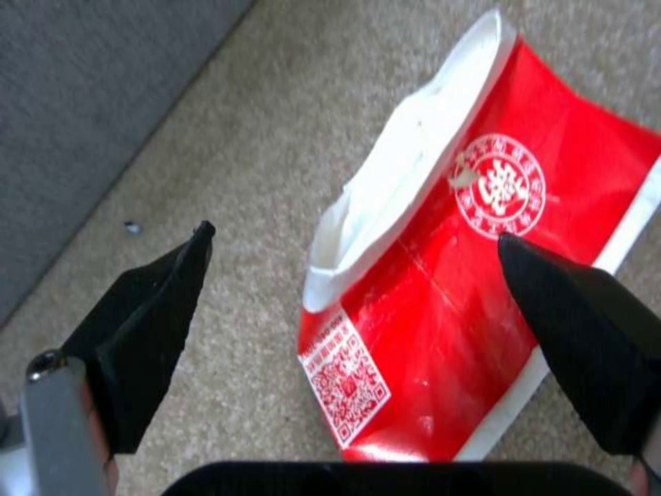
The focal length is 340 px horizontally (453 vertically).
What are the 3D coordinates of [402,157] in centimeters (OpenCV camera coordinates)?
(3.0, -2.8, 13.8)

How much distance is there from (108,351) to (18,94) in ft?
0.50

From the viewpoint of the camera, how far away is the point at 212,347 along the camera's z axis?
17.5 cm

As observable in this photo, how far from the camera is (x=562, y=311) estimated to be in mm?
89

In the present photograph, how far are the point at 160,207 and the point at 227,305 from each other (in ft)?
0.23

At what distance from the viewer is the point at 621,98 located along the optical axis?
15.6 cm

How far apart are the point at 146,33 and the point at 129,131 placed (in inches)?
1.91

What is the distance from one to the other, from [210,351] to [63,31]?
13.3 centimetres

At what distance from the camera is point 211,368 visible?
0.565ft

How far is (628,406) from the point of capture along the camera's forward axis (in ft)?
0.23

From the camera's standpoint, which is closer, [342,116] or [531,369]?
[531,369]

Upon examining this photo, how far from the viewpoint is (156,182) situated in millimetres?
211

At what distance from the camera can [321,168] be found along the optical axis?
0.18m

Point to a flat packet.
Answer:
[475, 289]

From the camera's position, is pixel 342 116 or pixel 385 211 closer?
pixel 385 211

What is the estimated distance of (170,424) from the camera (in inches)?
6.71

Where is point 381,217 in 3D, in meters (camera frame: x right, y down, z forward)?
(0.019, -0.009, 0.128)

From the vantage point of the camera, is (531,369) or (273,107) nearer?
(531,369)
